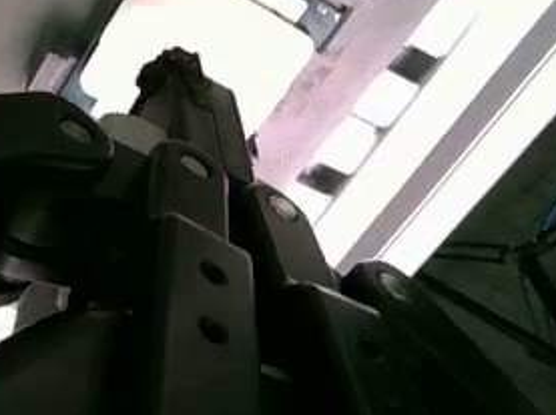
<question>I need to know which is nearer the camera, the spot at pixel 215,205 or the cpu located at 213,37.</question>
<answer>the spot at pixel 215,205</answer>
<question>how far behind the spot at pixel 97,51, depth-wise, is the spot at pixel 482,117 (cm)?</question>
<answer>~4.9 cm</answer>
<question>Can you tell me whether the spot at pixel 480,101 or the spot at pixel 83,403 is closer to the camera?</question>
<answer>the spot at pixel 83,403</answer>
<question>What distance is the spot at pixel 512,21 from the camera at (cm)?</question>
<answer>~20.7 cm</answer>
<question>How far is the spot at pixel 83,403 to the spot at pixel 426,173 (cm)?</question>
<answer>~16.8 cm</answer>
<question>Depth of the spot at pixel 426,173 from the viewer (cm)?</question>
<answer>~23.1 cm</answer>
